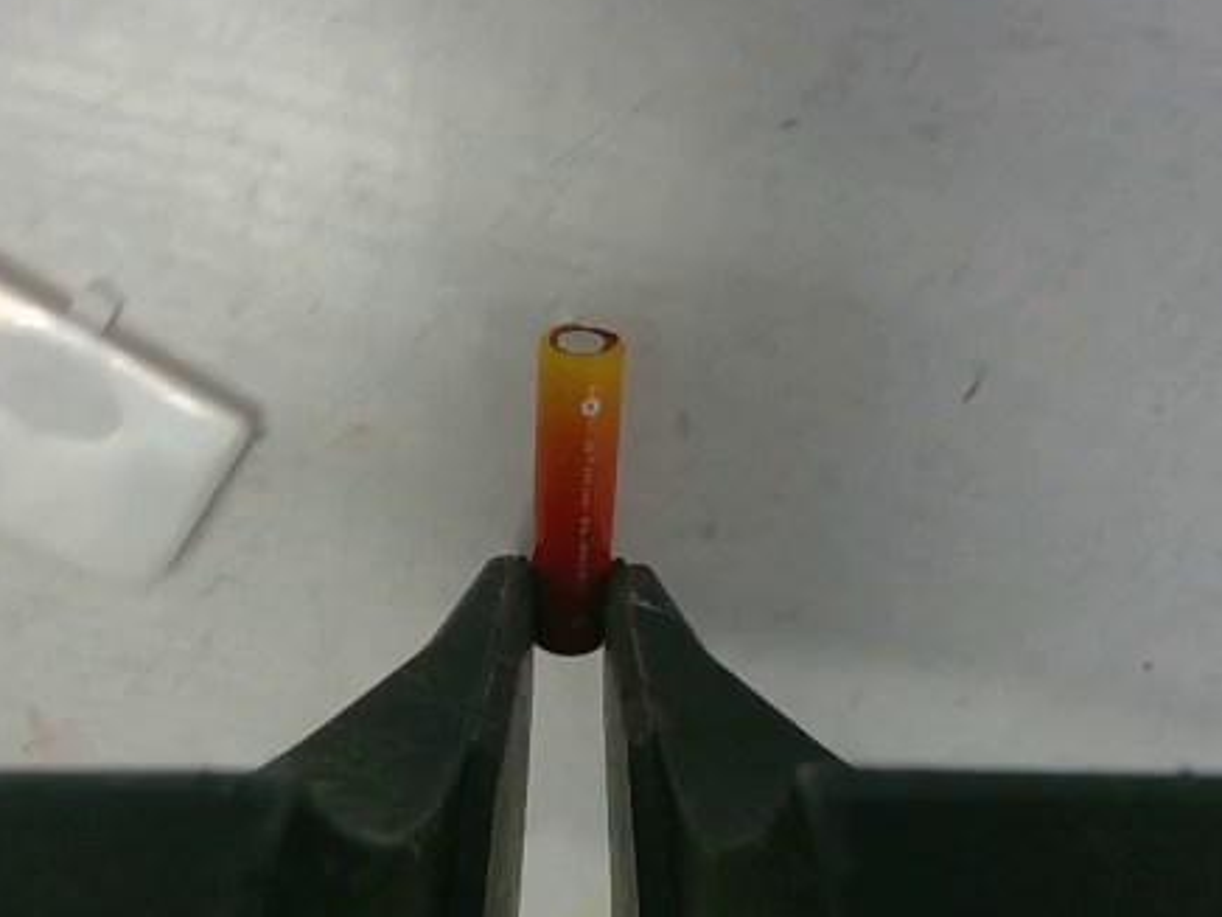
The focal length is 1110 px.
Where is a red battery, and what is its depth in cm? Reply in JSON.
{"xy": [581, 436], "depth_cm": 13.1}
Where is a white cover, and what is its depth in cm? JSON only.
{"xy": [29, 402], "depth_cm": 13.8}
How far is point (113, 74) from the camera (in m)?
0.122
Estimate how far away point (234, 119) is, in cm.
12.5
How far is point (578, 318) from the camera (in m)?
0.137
